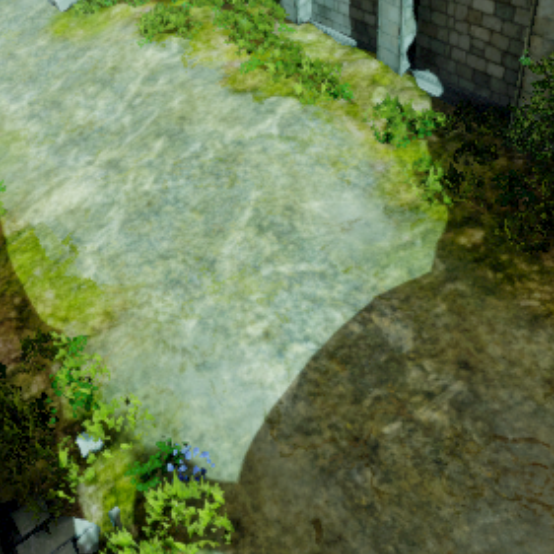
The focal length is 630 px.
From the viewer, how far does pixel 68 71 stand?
1795 centimetres

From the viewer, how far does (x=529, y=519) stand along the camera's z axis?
9275 millimetres

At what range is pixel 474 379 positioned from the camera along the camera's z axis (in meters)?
10.5

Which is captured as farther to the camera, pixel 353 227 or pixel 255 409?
pixel 353 227

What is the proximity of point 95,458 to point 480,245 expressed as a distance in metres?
7.49

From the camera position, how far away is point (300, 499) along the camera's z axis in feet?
31.3

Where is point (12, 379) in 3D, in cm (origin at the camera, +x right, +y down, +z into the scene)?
(-473, 183, 1087)

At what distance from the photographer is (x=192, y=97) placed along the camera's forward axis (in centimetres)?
1543

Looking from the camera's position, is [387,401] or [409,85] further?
[409,85]

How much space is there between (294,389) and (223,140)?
20.6ft

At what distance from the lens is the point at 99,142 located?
15.3m

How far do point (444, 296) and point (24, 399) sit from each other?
7346 mm

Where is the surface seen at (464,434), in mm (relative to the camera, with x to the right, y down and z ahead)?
(2498, 2132, 10006)

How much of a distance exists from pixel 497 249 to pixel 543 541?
4.70 metres

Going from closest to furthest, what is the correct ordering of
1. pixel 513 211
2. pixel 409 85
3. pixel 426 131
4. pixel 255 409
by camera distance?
pixel 255 409
pixel 513 211
pixel 426 131
pixel 409 85

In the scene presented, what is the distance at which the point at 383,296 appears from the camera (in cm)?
1159

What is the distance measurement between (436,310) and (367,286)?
46.1 inches

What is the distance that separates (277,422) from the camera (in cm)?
1027

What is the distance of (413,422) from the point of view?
10.2 m

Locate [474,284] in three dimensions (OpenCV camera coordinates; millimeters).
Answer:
(3145, 34, 11534)

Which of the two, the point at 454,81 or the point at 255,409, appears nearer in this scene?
the point at 255,409

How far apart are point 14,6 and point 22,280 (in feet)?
48.4

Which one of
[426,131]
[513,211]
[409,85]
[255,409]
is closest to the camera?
[255,409]
